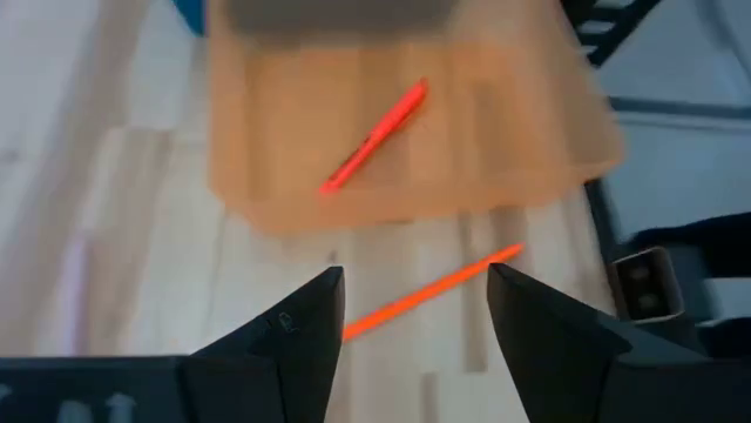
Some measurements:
1. If a banner gradually covered the image from the bottom up, which of the orange pencil seen at column 458, row 277 or the red pencil seen at column 397, row 115 would be hidden first?
the orange pencil
2. With a dark bar growing down from the image's top, would the orange pencil seen at column 458, row 277 stay uncovered longer than the red pencil seen at column 397, row 115?
yes
